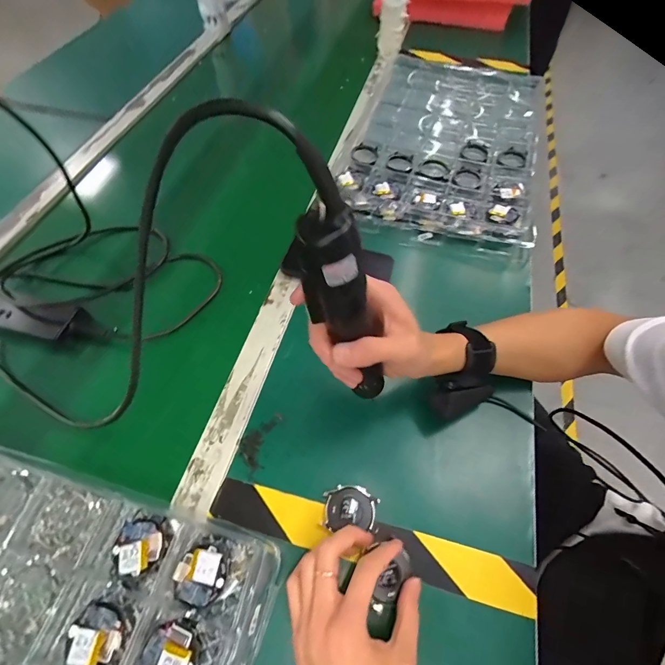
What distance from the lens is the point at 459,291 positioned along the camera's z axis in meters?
0.58

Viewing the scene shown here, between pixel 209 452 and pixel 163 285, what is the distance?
31.1cm

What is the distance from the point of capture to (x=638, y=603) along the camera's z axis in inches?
15.15

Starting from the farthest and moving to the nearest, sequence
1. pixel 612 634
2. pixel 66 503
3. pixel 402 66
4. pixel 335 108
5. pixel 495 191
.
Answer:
pixel 335 108 > pixel 402 66 > pixel 495 191 > pixel 612 634 > pixel 66 503

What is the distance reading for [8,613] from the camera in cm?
29.1

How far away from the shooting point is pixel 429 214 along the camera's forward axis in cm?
52.7

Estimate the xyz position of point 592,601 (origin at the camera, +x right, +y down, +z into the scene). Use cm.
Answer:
(28.3, 29.3, 39.7)

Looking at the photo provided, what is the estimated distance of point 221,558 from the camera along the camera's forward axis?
0.981 ft

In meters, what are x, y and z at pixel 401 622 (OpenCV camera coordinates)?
(0.053, 0.223, 0.281)

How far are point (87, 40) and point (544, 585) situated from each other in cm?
153.1

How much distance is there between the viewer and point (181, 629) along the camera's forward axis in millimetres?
279

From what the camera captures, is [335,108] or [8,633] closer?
[8,633]

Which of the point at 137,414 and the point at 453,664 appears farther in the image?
the point at 137,414

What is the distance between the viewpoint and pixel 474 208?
542mm

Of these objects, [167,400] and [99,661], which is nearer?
[99,661]

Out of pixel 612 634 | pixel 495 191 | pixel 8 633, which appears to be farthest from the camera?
pixel 495 191

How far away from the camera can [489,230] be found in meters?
0.52

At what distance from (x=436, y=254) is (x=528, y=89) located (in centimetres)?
45.4

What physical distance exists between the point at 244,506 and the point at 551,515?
17.11 inches

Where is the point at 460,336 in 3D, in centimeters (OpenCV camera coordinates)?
(12.3, 0.4, 35.1)

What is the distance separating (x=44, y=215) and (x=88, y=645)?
0.58 meters

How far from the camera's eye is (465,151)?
60.2 centimetres

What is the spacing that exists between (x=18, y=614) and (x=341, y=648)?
0.26m
